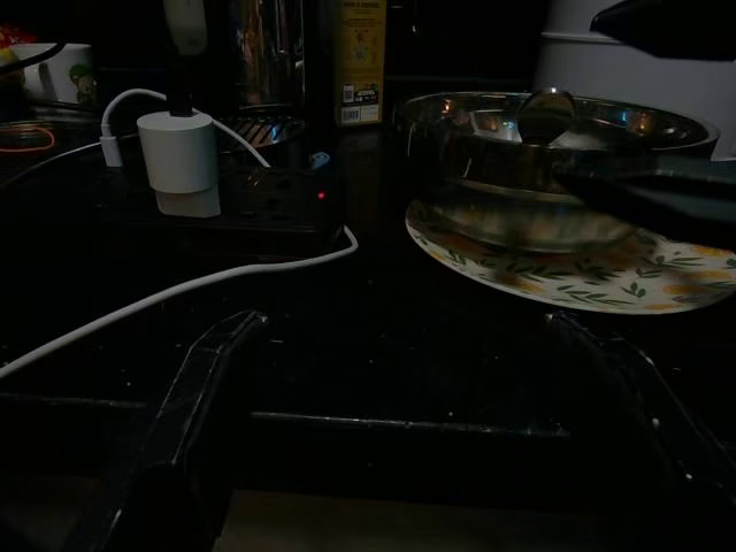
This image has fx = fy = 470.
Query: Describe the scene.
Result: In a dimly lit scene, a shiny metal bowl-like item with a round knob sits over a patterned plate on the right. On the left, a white charger and white cables are at a dark power strip with a small red light. A mug, a yellowish box and other items stand in the background, and dark gripper parts show at the edges.
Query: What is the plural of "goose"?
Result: The plural of "goose" is "geese".
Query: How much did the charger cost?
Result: I can't tell the charger's price from the photo.
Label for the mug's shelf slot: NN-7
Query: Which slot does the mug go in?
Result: The mug goes in slot NN-7.
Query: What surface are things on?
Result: They are on a dark, nearly black flat surface.
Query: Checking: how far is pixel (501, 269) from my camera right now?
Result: Approximately 23.9cm.
